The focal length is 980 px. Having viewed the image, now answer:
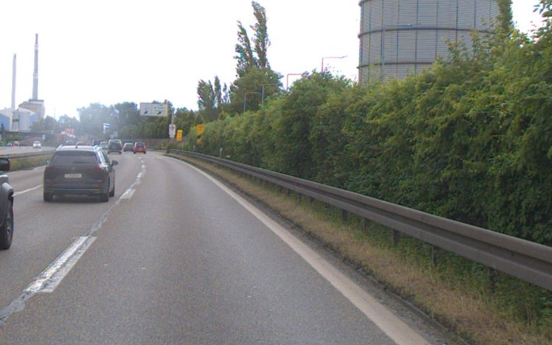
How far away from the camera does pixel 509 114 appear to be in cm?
917

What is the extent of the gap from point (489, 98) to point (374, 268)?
2458 millimetres

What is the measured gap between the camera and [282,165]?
30.2 m

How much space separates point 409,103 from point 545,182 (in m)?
5.56

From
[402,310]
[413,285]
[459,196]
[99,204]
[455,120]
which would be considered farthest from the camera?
[99,204]

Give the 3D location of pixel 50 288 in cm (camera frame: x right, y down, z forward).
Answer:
(-243, 119, 1047)

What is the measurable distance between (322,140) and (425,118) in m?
10.9

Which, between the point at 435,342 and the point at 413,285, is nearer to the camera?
the point at 435,342

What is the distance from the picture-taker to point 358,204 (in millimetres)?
15878

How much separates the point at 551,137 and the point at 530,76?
3.52 ft

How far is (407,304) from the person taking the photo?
32.2 feet

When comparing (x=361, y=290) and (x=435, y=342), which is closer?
(x=435, y=342)

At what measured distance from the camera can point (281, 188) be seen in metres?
27.1

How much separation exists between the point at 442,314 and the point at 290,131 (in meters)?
19.0

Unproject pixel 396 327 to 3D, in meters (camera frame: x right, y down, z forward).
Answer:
(1.04, 1.28, 8.65)

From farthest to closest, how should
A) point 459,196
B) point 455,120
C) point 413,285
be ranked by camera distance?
point 459,196 → point 455,120 → point 413,285

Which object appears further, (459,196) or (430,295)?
(459,196)

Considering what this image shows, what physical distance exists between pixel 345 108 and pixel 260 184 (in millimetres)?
12080

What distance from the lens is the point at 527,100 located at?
28.7 feet

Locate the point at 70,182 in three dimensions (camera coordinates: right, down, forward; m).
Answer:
(-5.18, 0.25, 24.46)

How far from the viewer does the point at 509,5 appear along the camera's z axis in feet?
96.4

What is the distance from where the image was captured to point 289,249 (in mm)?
15042

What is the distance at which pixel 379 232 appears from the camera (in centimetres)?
1419
